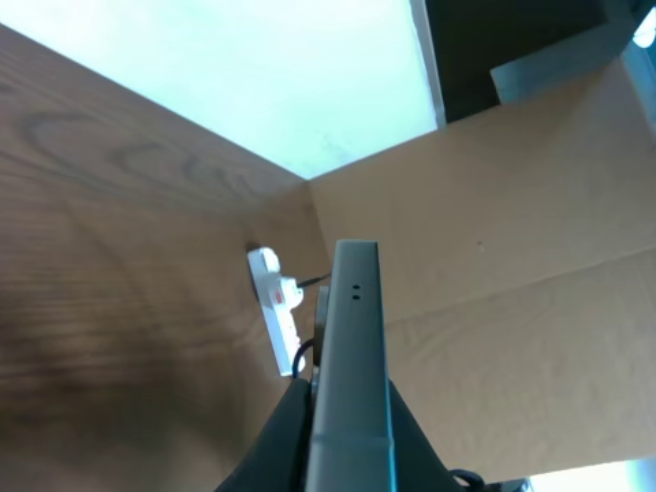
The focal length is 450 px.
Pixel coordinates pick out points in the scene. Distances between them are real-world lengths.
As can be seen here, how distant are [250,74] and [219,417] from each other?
44.9 cm

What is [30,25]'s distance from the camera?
0.425 m

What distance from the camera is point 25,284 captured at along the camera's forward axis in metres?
0.354

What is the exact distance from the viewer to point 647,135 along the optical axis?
0.886m

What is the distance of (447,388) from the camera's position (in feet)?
3.259

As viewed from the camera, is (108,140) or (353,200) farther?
(353,200)

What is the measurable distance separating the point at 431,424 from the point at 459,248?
406 millimetres

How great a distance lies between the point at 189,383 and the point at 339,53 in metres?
0.474

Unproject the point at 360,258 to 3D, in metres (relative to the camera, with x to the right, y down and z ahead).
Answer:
(0.009, 0.003, 0.119)

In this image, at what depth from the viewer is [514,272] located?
3.158 feet

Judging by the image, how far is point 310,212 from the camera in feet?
3.698

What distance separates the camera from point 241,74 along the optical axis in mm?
609

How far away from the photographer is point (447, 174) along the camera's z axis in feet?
3.368

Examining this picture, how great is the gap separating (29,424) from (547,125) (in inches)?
40.19

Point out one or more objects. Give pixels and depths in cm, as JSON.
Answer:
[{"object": "brown cardboard wall", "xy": [520, 274], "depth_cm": 95.8}]

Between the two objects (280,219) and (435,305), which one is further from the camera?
(435,305)

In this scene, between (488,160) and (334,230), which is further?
(334,230)

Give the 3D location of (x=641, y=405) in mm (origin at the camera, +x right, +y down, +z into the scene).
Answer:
(633, 321, 863)
